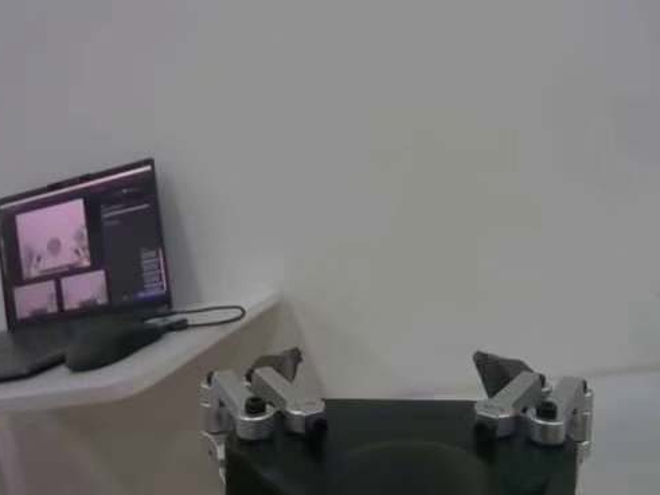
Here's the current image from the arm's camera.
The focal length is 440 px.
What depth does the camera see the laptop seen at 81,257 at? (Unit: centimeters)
82.9 cm.

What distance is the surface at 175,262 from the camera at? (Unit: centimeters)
80.3 cm.

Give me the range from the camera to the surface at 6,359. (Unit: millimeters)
609 mm.

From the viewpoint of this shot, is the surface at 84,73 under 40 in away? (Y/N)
Y.

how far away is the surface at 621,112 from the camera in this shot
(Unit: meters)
0.555 m.

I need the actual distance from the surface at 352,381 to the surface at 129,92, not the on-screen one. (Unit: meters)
0.625 m.

